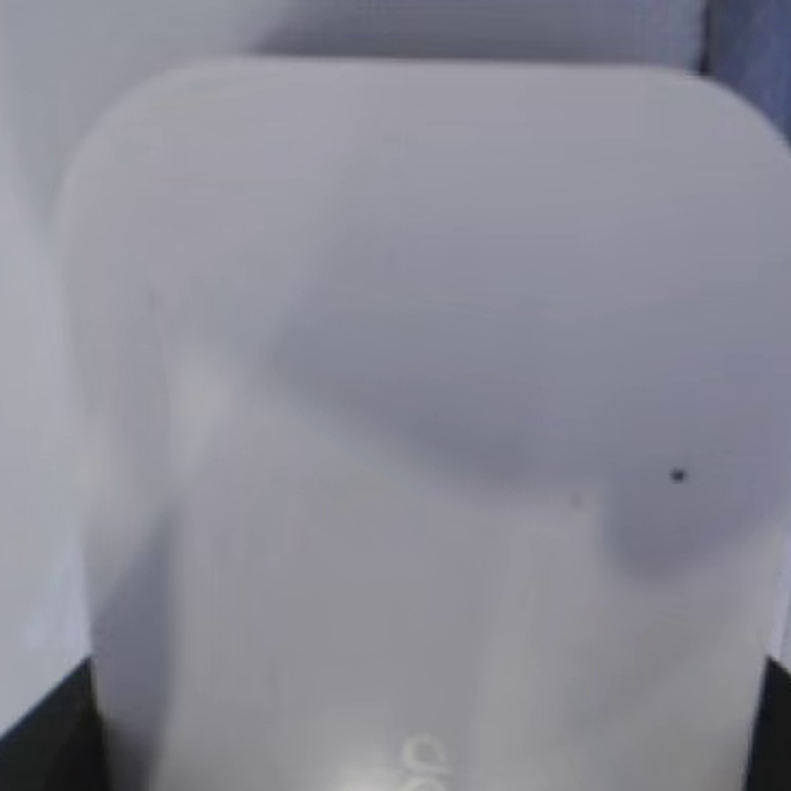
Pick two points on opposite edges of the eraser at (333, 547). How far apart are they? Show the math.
True span ≈ 5.9 cm
Endpoints: (87, 547), (781, 547)
Apparent span = 781 − 87 = 694 px
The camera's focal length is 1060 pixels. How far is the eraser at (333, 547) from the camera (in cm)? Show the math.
Distance from the camera = focal length × true span ÷ apparent span = 1060 × 5.9 ÷ 694 = 9.0 cm
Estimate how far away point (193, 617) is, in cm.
9.1
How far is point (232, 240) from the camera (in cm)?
8.1
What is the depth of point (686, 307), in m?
0.08
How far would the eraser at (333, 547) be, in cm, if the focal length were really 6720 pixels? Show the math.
Distance from the camera = focal length × true span ÷ apparent span = 6720 × 5.9 ÷ 694 = 57.1 cm
